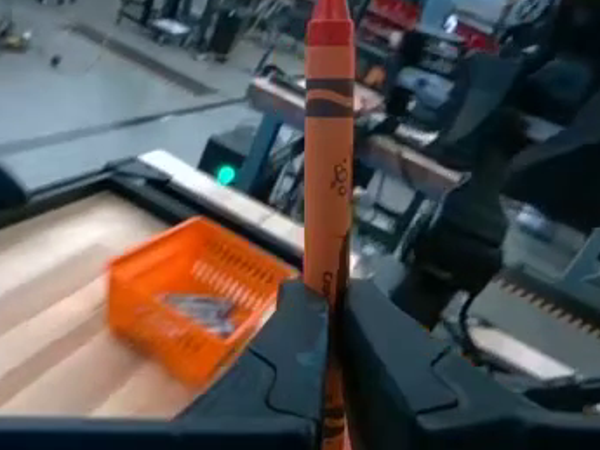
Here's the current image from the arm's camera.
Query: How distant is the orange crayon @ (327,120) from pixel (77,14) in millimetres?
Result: 5743 millimetres.
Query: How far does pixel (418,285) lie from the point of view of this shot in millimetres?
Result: 566 millimetres.
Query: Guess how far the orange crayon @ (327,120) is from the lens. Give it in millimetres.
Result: 99 millimetres.
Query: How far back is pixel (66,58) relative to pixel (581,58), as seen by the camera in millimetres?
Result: 3757 millimetres.
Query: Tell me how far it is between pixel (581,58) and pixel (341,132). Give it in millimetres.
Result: 239 millimetres.
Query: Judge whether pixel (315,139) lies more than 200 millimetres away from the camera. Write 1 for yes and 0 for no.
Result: 0
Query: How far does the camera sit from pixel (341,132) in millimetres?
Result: 100 millimetres.
